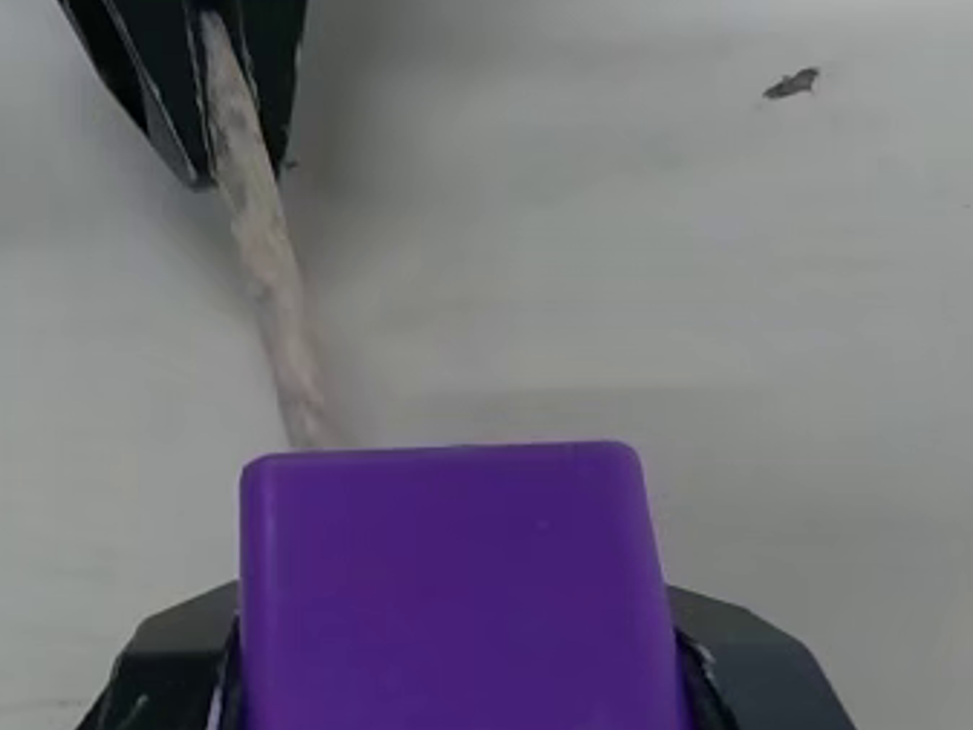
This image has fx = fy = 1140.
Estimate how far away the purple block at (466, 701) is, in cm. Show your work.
Actual size: about 2.7 cm
Edges: (245, 710), (678, 694)
Size in pixels = sqrt((678 - 245)^2 + (710 - 694)^2) = 433 px
Distance = focal length * actual size / size in pixels = 1140 * 2.7 / 433 = 7.1 cm
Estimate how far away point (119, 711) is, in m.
0.070
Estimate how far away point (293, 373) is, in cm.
11.2
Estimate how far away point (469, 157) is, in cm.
13.4
